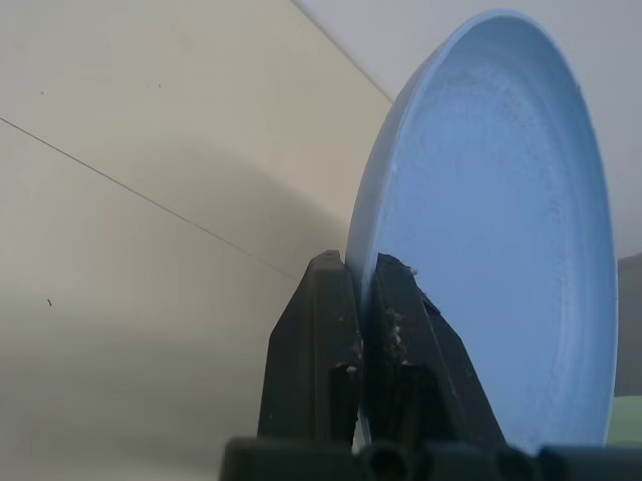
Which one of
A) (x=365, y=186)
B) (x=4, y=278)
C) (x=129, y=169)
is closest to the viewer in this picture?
(x=365, y=186)

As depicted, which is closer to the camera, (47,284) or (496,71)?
(496,71)

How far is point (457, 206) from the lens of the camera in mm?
151

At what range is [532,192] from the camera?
19.0cm

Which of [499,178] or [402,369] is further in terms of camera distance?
[499,178]

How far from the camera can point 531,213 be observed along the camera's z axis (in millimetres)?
191

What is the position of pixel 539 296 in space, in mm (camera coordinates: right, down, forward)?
(109, 27, 197)

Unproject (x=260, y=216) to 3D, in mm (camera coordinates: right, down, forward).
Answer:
(-49, -20, 324)

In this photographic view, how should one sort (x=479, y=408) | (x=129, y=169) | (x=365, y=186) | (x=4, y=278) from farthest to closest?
(x=129, y=169), (x=4, y=278), (x=365, y=186), (x=479, y=408)

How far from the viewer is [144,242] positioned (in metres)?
0.253

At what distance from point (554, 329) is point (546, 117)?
0.108m

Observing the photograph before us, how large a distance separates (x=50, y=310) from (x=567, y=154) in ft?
0.907

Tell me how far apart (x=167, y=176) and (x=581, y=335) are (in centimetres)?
27.8

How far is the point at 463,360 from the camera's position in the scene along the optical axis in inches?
2.65

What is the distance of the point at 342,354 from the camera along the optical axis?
62 mm

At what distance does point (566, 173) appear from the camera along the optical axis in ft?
0.667

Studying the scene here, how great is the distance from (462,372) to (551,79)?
0.534ft

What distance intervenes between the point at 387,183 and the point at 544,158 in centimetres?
14.8

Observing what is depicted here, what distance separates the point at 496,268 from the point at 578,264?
79 mm

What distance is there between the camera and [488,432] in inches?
2.37

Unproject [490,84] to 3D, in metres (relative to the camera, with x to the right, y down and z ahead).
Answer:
(0.067, -0.062, 0.155)

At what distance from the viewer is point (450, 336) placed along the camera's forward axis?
0.071m

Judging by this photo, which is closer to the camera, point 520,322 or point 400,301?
point 400,301
